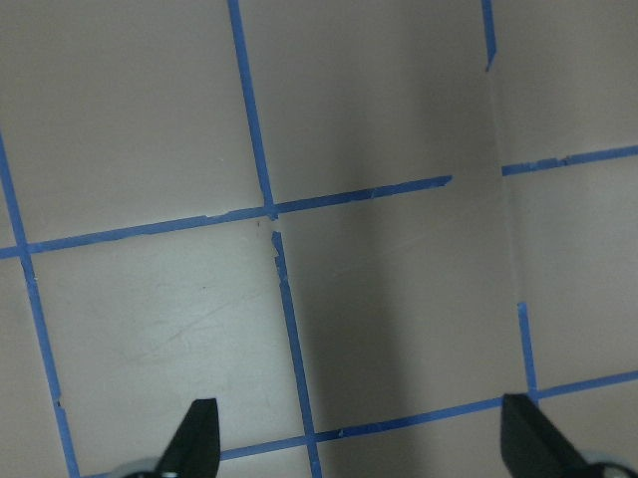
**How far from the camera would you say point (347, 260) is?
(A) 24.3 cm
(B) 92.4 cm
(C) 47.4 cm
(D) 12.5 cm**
C

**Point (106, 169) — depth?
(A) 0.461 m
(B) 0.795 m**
A

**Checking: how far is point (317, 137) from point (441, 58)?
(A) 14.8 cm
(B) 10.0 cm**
A

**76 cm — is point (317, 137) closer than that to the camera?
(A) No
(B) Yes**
B

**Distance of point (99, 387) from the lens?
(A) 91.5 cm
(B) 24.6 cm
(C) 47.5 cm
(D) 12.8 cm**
C

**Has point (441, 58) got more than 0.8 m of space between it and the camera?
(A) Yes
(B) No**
B

